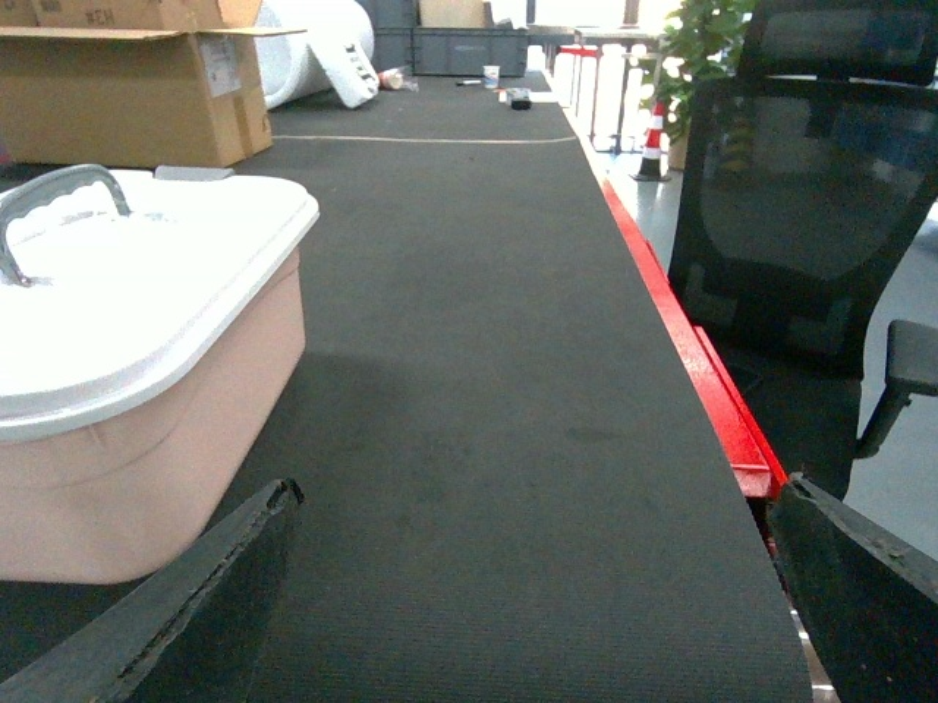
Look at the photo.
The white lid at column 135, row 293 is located 0.293 m from the end effector's fingertips.
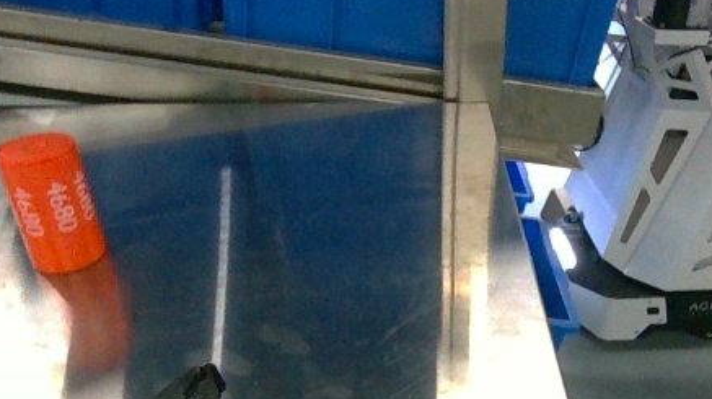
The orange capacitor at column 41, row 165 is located 0.391 m from the end effector's fingertips.
